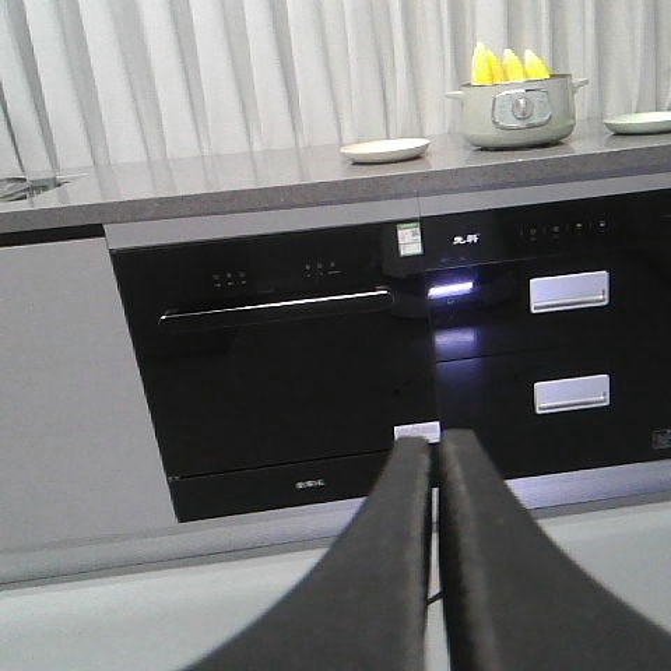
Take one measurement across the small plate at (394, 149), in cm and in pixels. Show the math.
True span ≈ 17.0 cm
Edge pixels: (344, 154), (427, 147)
Apparent span = √((427 - 344)² + (154 - 147)²) = 83 px
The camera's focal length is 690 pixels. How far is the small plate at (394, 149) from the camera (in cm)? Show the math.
Distance from the camera = focal length · true span / apparent span = 690 · 17.0 / 83 = 141.3 cm
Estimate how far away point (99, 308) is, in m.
1.367
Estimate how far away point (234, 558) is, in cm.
162.4
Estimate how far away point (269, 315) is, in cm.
136.0
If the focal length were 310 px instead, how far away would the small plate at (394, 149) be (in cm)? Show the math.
Distance from the camera = focal length · true span / apparent span = 310 · 17.0 / 83 = 63.5 cm
